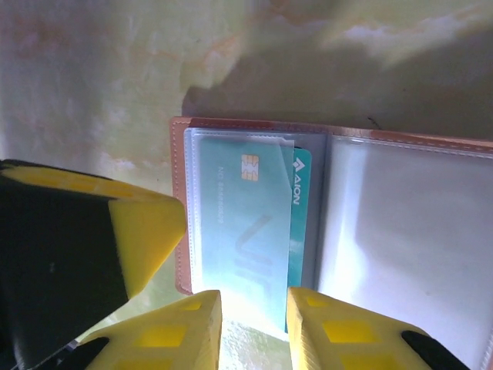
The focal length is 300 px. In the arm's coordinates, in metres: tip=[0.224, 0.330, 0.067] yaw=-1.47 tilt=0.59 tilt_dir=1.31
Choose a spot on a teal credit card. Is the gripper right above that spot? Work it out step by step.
Teal credit card: at (246, 223)
Spot straight below the gripper: (303, 254)
Offset right in the picture ≈ -0.027 m
Offset up in the picture ≈ 0.009 m
Picture right, in the arm's axes = (cos(yaw), sin(yaw)) = (cos(-1.47), sin(-1.47)) = (0.101, -0.995)
Picture up, in the arm's axes = (-sin(yaw), cos(yaw)) = (0.995, 0.101)
Move = offset right · picture right + offset up · picture up = -0.027 · (0.101, -0.995) + 0.009 · (0.995, 0.101) = (0.006, 0.028) m
Goal = tip + move = (0.224, 0.330) + (0.006, 0.028) = (0.230, 0.358) m
Length of the move = √(0.006² + 0.028²) = 0.029 m
Lined up (within 0.02 m)? 0.029 ≥ 0.02, so no
